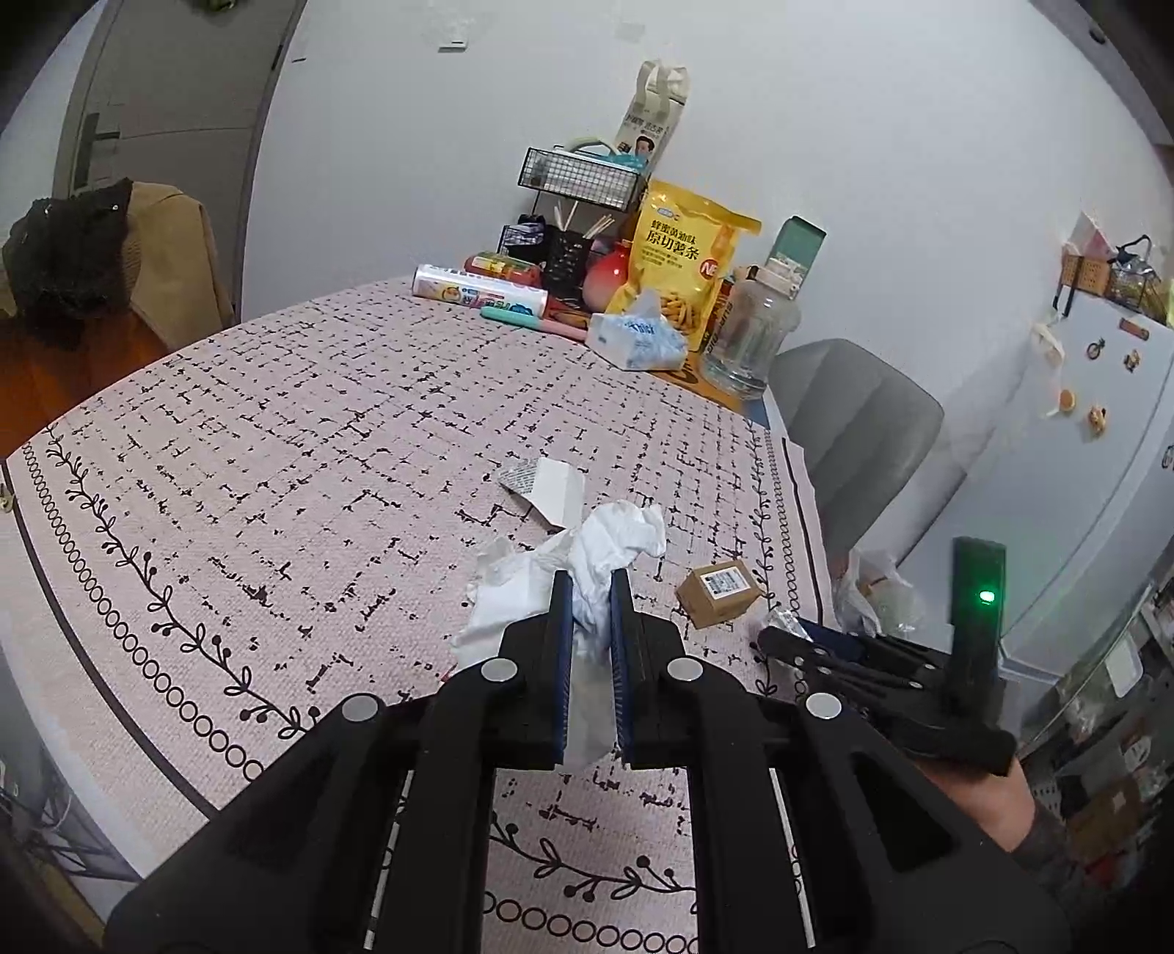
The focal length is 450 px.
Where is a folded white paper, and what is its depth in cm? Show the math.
Position in the image: (551, 487)
Edges: (531, 507), (568, 464)
Apparent size = √((568 − 531)² + (507 − 464)²) = 57 px
Actual size ≈ 4.0 cm
Distance = focal length × actual size / apparent size = 450 × 4.0 / 57 = 31.6 cm
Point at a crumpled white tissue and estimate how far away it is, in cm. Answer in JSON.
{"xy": [608, 551], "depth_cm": 12.8}
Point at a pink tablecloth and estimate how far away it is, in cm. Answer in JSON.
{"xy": [293, 456], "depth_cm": 27.4}
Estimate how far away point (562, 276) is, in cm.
87.6
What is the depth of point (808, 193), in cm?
80.3
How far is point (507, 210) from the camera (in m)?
1.014
